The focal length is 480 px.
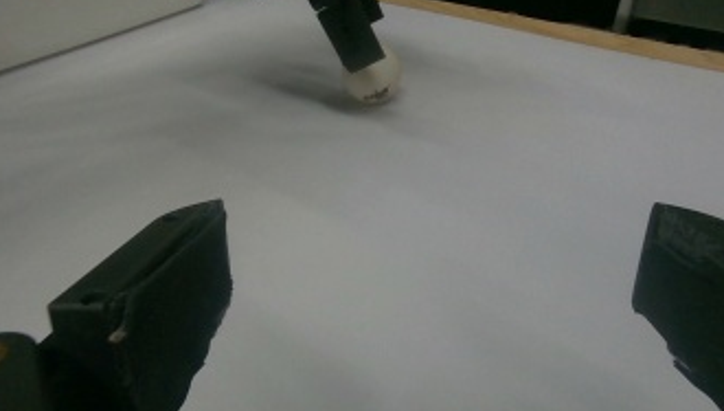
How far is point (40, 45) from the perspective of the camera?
1.301ft

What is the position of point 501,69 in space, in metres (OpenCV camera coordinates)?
(0.108, -0.105, 0.364)

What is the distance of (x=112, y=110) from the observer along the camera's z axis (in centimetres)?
33.7

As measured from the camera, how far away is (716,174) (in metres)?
0.25

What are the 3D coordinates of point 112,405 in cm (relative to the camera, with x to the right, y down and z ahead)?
(-3.3, 2.7, 6.5)

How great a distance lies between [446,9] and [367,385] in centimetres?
47.0

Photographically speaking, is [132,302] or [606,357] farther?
[606,357]

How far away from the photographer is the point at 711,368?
70 mm

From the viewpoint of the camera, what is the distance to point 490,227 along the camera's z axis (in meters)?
0.23

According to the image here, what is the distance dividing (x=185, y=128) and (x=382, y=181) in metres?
0.14

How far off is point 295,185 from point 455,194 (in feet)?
0.28

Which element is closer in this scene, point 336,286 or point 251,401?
point 251,401

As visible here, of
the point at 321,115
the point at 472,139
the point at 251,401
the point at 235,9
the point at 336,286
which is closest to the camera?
the point at 251,401

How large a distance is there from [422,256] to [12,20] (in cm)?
37.4

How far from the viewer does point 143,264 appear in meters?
0.07

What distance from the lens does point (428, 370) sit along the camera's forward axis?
0.17 meters

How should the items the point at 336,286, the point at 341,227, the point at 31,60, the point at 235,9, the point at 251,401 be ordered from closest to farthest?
the point at 251,401 → the point at 336,286 → the point at 341,227 → the point at 31,60 → the point at 235,9

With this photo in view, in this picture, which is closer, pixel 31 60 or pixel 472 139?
pixel 472 139

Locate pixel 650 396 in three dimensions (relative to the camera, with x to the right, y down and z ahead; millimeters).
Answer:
(101, 67, 161)

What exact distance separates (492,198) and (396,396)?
12.0cm

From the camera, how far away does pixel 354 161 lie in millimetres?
278

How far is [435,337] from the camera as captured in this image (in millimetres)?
185
